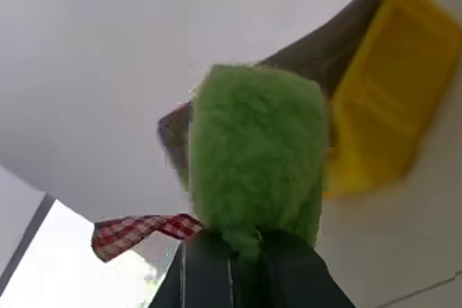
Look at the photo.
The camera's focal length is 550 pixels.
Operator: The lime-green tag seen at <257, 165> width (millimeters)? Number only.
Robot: 23
